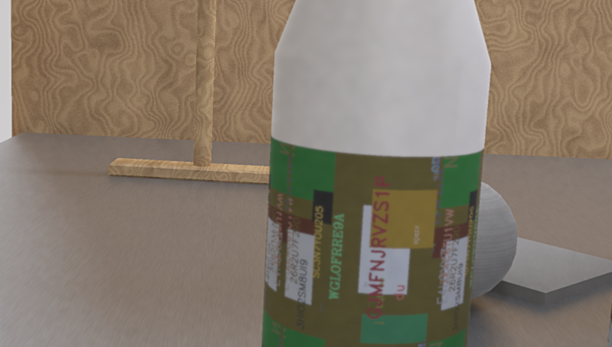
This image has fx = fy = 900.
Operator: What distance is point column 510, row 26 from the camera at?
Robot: approximately 102 centimeters
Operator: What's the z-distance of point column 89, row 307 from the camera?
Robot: approximately 45 centimeters
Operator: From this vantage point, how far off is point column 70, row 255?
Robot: approximately 54 centimeters
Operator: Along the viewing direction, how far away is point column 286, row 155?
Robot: approximately 24 centimeters
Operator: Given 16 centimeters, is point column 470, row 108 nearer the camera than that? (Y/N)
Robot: N
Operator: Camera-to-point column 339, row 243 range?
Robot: approximately 23 centimeters
